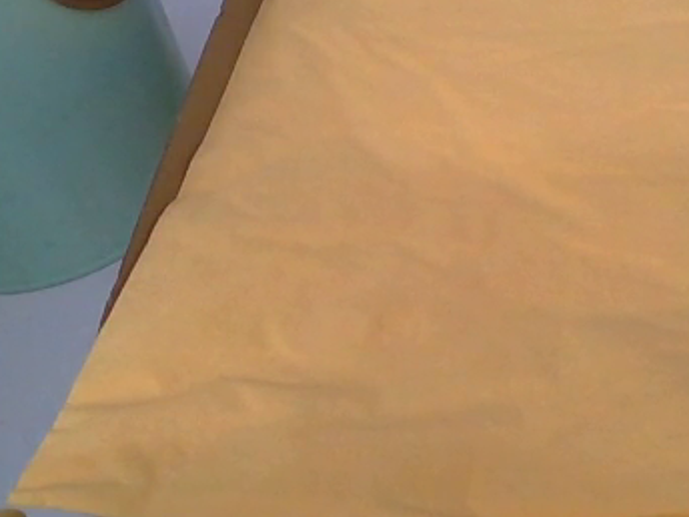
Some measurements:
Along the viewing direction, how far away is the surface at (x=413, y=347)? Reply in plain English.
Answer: 5.8 inches.
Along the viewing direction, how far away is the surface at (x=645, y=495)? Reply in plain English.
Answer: 4.4 inches.
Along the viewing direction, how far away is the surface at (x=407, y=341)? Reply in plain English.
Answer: 5.8 inches.
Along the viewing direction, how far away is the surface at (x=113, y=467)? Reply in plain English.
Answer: 5.0 inches.
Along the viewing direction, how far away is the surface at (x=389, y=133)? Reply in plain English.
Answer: 7.6 inches.
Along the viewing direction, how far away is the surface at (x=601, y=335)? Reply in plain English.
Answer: 5.7 inches.
